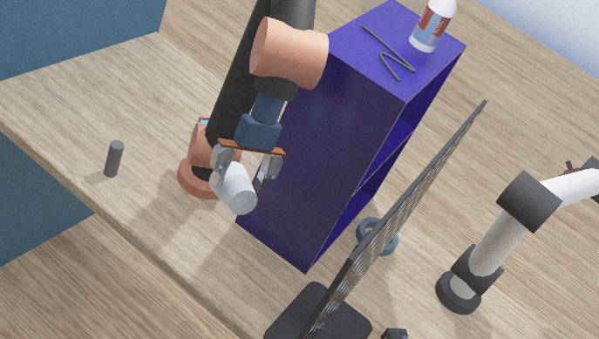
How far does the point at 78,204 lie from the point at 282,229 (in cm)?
106.5

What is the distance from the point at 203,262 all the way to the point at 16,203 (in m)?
0.838

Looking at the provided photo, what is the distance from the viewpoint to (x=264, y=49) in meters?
1.018

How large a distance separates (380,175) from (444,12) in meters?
0.534

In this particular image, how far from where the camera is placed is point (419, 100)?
1.538 meters

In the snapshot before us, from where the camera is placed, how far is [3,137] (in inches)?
66.31

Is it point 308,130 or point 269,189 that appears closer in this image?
point 308,130

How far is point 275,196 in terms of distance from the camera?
4.562 feet

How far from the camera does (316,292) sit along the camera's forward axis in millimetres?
1408

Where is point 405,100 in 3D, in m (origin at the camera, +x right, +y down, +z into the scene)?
(0.188, -0.123, 1.147)

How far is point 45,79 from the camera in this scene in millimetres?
1607

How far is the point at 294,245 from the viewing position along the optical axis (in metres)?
1.425

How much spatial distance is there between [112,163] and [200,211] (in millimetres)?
219

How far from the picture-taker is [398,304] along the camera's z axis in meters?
1.485

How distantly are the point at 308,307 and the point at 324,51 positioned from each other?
0.580 meters

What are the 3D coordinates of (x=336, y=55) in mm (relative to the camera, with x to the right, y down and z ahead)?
(67, -208, 1176)

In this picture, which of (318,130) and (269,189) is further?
(269,189)

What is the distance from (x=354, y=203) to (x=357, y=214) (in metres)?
0.040

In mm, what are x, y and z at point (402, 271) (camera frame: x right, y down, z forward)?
(250, 247, 1570)

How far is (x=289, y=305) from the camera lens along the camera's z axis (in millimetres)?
1356
